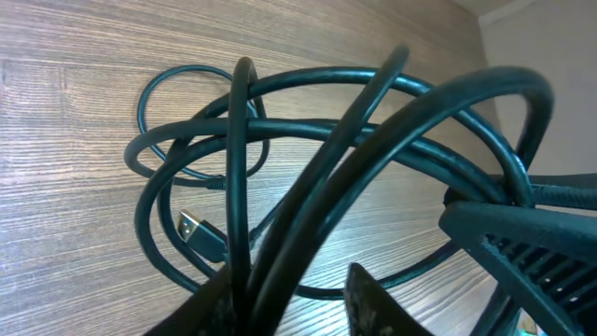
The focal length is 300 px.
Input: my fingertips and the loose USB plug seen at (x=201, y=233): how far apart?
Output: About 3.0 in.
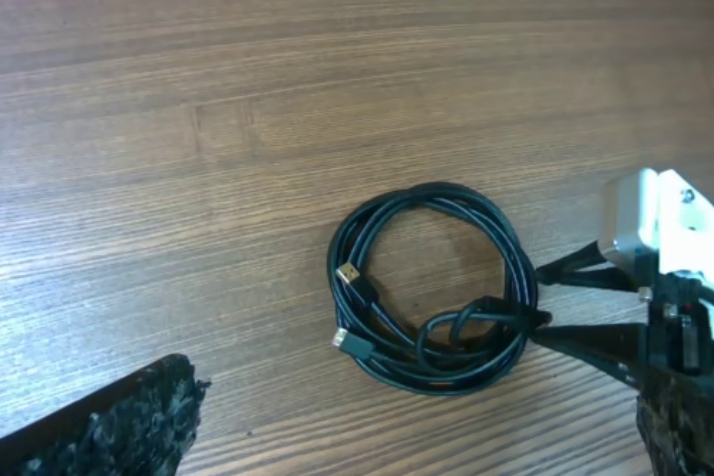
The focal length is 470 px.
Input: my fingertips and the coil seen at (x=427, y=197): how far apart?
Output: About 9.7 in.
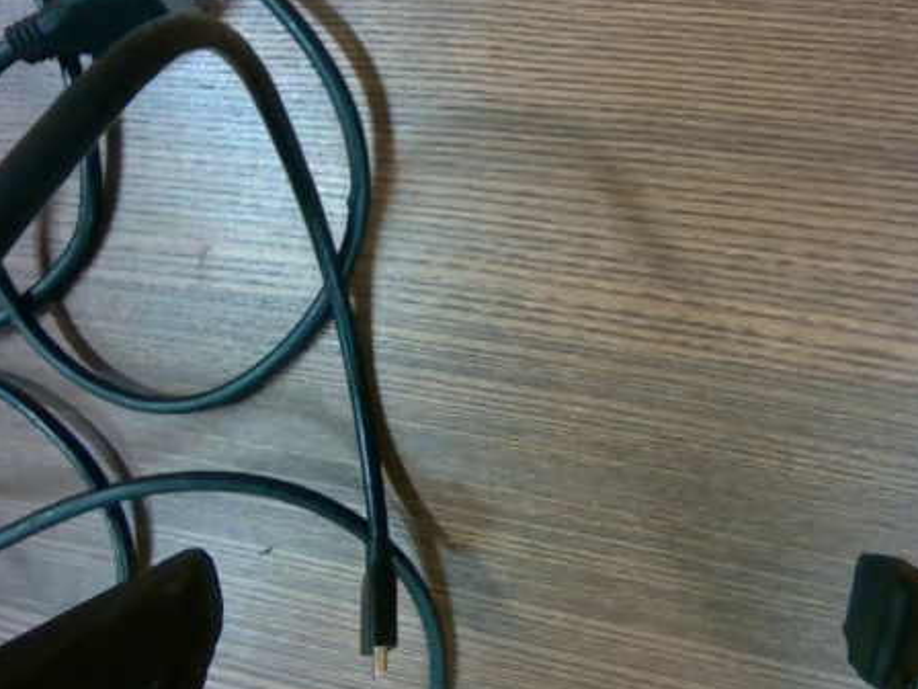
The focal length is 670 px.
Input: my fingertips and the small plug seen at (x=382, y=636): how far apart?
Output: About 4.3 in.
